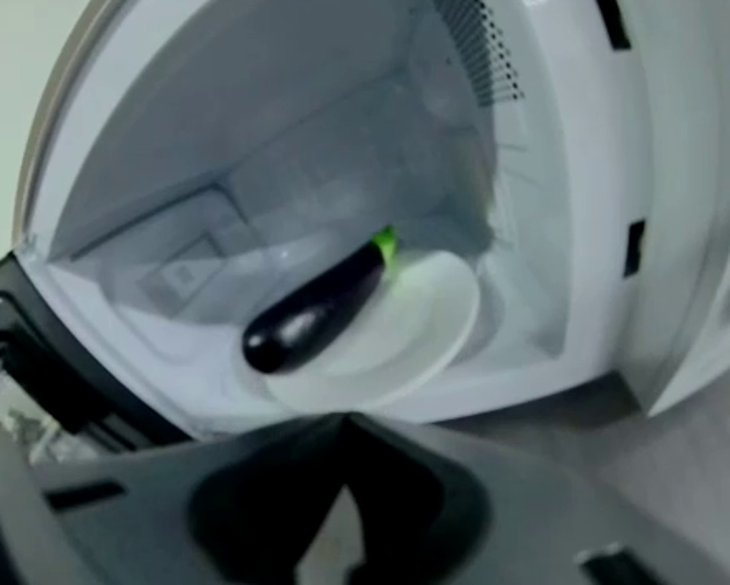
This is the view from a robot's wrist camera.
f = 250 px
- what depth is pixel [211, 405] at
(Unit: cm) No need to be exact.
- About 18 cm
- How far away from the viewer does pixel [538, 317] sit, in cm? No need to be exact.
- About 12 cm
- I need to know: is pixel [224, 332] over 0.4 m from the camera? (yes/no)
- No
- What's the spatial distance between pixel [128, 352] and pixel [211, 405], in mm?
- About 83 mm
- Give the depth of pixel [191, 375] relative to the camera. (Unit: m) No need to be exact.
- About 0.19 m
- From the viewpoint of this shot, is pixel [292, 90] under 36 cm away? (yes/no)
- Yes
